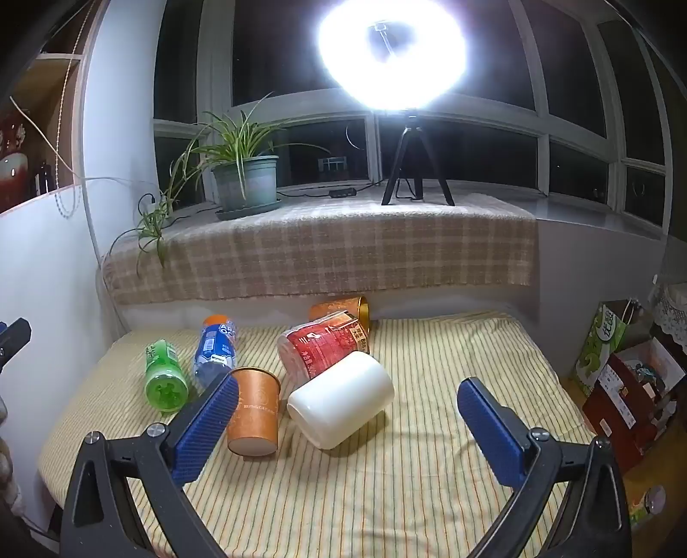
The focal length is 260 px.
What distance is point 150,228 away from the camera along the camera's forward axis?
37.9 cm

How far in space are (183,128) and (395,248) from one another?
0.956 metres

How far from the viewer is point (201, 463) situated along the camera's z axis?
0.065m

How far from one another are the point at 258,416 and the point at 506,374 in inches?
12.78

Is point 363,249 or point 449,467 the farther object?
point 363,249

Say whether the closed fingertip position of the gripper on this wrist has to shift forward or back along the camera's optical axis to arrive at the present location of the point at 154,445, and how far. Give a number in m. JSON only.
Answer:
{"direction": "back", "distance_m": 0.077}

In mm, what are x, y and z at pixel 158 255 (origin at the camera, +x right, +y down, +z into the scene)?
(-362, -79, 412)

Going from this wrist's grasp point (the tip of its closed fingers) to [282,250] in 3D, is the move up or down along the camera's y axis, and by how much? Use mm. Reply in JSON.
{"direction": "up", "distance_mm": 111}

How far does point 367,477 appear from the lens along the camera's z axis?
217 millimetres

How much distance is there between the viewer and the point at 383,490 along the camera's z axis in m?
0.202

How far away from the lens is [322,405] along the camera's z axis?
23.1 centimetres

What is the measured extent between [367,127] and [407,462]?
1148mm

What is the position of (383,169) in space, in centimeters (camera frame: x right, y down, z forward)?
(16.1, -55.1, 104.3)

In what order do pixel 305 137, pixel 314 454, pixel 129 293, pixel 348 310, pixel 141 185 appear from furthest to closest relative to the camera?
pixel 305 137
pixel 141 185
pixel 129 293
pixel 348 310
pixel 314 454

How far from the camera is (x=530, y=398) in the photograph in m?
0.266

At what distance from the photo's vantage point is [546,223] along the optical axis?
1.227ft

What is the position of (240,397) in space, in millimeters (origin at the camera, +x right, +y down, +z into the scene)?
(-110, 106, 245)

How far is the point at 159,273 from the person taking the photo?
0.438m

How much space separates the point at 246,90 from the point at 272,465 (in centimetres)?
136.3

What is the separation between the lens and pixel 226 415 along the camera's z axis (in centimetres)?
9.1

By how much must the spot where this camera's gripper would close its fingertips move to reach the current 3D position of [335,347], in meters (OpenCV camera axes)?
(-0.013, 0.023, 0.178)

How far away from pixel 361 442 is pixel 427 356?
0.557ft

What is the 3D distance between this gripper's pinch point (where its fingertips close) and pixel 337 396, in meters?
0.125

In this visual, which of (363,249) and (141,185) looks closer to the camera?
(363,249)

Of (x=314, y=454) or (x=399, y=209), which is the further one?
(x=399, y=209)

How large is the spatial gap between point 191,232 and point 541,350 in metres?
0.823

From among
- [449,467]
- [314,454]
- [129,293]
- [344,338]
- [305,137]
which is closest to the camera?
[449,467]
